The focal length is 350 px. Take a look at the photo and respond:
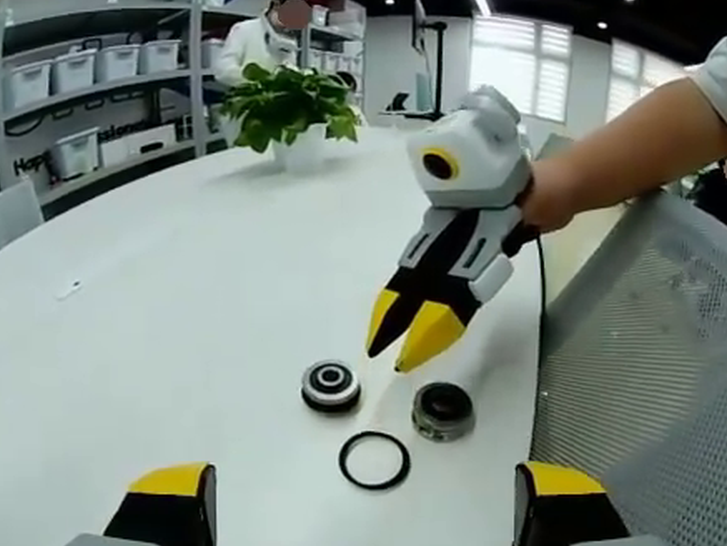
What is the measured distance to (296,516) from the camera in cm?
16.7

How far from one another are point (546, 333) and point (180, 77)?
258.8 cm

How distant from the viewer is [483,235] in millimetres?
224

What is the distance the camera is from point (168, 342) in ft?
0.990

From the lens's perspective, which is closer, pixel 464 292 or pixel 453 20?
pixel 464 292

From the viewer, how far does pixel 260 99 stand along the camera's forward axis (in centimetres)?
74.9

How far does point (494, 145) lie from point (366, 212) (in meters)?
0.404

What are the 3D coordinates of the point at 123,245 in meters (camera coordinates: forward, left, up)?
(0.512, 0.418, 0.058)

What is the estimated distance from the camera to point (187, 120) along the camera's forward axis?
2408 mm

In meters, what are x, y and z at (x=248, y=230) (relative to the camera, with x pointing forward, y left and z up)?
(0.539, 0.182, 0.070)

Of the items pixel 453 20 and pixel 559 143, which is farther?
pixel 453 20

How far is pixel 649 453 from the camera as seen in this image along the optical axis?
5.76 inches

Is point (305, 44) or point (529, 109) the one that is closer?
point (305, 44)

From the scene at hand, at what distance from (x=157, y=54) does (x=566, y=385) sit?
254.9 cm

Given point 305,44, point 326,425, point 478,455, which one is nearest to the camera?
point 478,455

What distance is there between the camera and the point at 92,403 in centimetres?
22.4

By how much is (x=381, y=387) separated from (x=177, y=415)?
0.163m

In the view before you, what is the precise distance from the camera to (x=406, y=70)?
4539mm

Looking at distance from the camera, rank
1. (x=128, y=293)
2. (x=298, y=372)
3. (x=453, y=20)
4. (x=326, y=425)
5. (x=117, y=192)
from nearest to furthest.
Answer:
(x=326, y=425) → (x=298, y=372) → (x=128, y=293) → (x=117, y=192) → (x=453, y=20)

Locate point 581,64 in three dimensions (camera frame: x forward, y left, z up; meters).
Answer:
(3.755, -3.087, 3.175)

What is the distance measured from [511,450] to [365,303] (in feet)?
0.678

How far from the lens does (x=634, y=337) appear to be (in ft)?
0.706

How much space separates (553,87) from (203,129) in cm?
463.0
